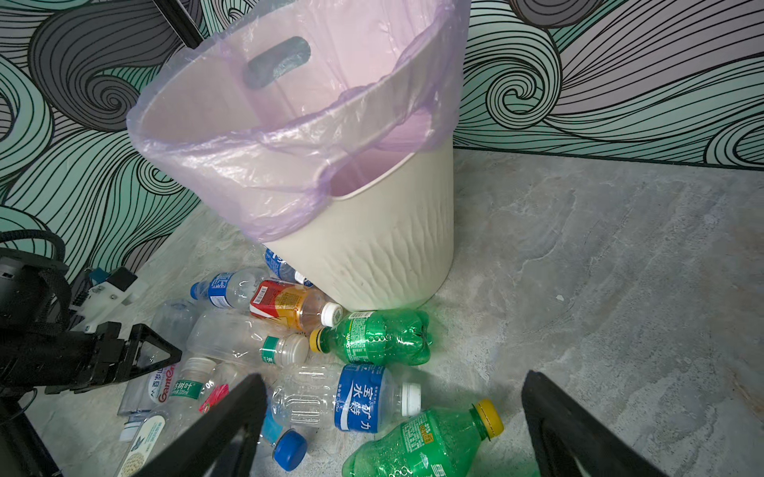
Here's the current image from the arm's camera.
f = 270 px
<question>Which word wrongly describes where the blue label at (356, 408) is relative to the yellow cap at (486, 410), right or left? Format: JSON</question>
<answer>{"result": "right"}</answer>
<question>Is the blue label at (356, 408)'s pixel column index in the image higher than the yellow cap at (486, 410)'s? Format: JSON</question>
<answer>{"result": "no"}</answer>
